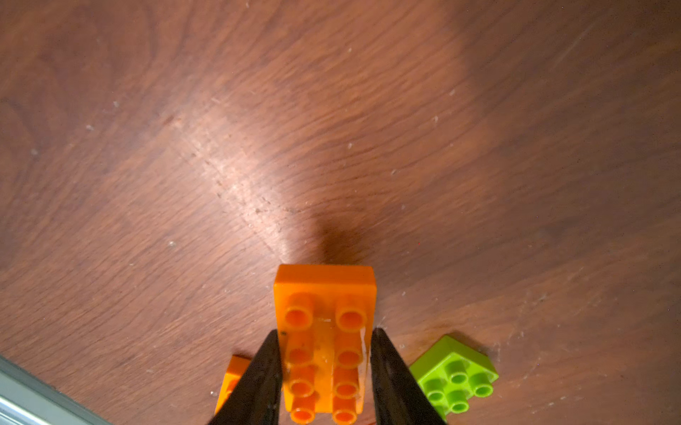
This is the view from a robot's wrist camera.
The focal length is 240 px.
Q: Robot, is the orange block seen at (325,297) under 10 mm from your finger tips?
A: No
